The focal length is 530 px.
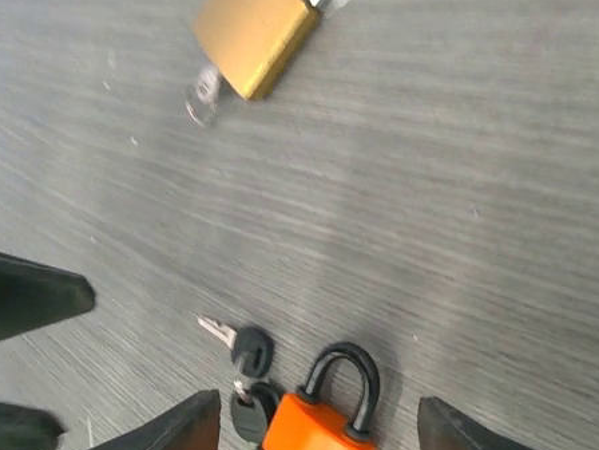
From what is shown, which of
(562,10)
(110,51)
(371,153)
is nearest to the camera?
(562,10)

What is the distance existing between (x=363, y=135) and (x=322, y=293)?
2.77 inches

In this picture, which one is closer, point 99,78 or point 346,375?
point 346,375

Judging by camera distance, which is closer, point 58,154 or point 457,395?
point 457,395

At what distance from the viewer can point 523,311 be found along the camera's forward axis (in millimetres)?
172

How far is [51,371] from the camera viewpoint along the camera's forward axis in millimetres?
418

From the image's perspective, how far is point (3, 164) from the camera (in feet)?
1.500

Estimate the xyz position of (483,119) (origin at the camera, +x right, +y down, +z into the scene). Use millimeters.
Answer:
(63, -36, 177)

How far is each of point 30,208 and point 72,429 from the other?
0.175 meters

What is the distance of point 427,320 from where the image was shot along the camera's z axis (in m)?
0.196

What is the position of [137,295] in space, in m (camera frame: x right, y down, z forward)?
(-0.100, 0.044, 0.329)

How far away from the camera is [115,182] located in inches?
13.24

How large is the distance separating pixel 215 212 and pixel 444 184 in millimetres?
128

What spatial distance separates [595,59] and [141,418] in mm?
317

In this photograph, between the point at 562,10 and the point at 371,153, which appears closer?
the point at 562,10

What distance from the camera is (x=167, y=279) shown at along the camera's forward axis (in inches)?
12.04

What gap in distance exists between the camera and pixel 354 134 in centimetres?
21.3

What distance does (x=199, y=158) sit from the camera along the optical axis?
279 millimetres

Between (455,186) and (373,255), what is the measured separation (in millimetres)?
44

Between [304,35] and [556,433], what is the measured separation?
7.17 inches

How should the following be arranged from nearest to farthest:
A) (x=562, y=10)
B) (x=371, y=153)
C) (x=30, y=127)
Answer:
(x=562, y=10) → (x=371, y=153) → (x=30, y=127)

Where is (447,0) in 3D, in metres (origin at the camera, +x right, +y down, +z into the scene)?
(0.052, -0.079, 0.183)

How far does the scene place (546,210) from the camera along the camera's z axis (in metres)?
0.165
